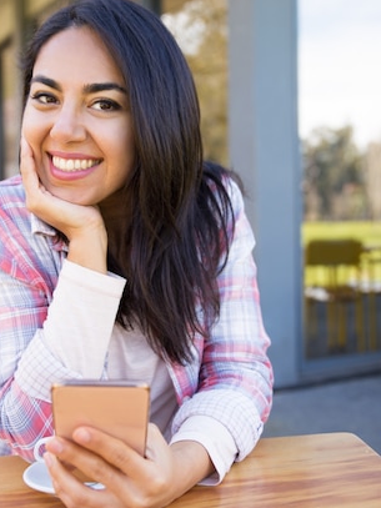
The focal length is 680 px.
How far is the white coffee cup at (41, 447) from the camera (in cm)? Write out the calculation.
Edge pixels: (45, 437), (36, 462)
Real size ~ 3.7 cm
Apparent size = sqrt((45 - 36)**2 + (462 - 437)**2) = 27 px
Distance = focal length * real size / apparent size = 680 * 3.7 / 27 = 93.2 cm
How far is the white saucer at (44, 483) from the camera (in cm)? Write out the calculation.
Edge pixels: (31, 464), (101, 490)
Real size ~ 9.3 cm
Apparent size = sqrt((101 - 31)**2 + (490 - 464)**2) = 75 px
Distance = focal length * real size / apparent size = 680 * 9.3 / 75 = 84.3 cm
